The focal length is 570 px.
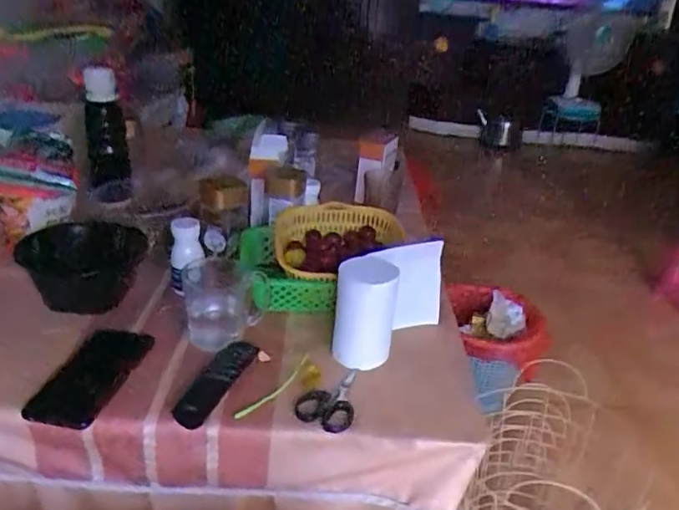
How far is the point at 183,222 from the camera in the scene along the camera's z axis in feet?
2.575

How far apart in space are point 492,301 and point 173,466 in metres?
0.853

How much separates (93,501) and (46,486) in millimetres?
55

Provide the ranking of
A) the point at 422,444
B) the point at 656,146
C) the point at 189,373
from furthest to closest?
the point at 656,146 → the point at 189,373 → the point at 422,444

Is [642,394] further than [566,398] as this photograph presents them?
Yes

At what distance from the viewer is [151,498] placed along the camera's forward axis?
25.65 inches

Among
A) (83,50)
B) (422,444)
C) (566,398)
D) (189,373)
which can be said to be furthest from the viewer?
(83,50)

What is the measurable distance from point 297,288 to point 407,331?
0.165 meters

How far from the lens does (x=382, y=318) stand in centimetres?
69.4

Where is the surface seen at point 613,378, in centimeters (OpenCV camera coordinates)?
(64.0, 28.8, 132.4)

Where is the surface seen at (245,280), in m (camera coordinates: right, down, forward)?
(-0.124, 0.034, 0.747)

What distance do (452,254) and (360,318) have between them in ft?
4.671

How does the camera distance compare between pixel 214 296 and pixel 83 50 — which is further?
pixel 83 50

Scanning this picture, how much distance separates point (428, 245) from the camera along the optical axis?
773 millimetres

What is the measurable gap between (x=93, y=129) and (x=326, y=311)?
0.616 m

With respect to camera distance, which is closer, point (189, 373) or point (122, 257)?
point (189, 373)

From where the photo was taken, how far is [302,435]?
2.028 ft

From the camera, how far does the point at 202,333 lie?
75.6 cm

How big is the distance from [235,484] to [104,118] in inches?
29.19

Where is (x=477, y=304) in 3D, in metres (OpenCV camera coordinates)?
(0.325, 0.117, 1.337)

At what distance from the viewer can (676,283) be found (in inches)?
68.38

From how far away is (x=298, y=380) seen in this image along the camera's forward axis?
0.687 metres

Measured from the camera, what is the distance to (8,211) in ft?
2.847
